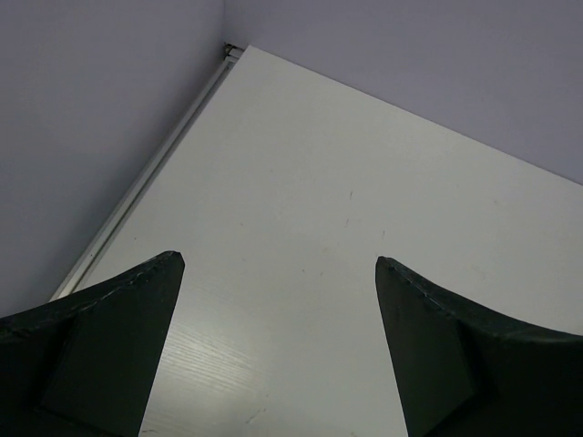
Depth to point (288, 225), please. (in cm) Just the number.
56

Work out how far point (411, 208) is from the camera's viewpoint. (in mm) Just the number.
627

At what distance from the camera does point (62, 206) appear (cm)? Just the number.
43

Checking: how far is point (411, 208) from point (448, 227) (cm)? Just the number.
7

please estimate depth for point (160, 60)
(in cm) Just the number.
54

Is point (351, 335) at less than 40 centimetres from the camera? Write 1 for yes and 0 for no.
0

